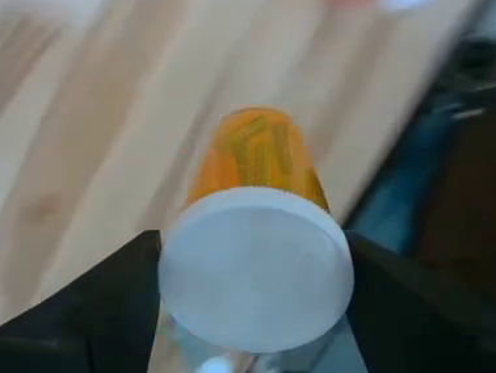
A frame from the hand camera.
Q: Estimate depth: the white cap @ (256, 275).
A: I'd estimate 9.1 centimetres.
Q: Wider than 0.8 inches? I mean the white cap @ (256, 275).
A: Yes.
